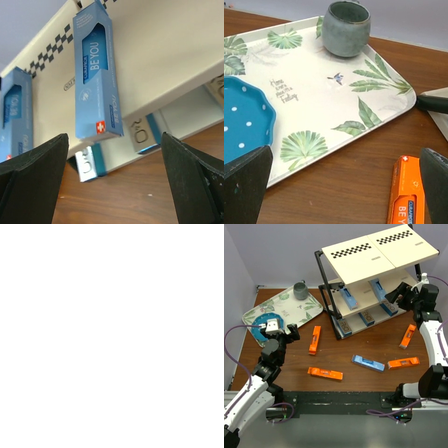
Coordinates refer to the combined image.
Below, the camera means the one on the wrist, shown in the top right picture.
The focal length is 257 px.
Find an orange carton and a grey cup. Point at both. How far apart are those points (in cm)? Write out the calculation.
Orange carton: pixel (406, 220), depth ≈ 32.3 cm
Grey cup: pixel (346, 27), depth ≈ 45.8 cm
Difference in the image plane ≈ 30.0 cm
Depth difference = 45.8 - 32.3 = 13.5 cm
Total distance = √(difference in the image plane² + depth difference²) = √(30.0² + 13.5²) = 32.9 cm
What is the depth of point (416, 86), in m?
0.525
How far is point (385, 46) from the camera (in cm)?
59.1
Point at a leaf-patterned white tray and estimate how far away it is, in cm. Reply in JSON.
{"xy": [308, 84], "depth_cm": 46.0}
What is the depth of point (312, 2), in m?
0.589
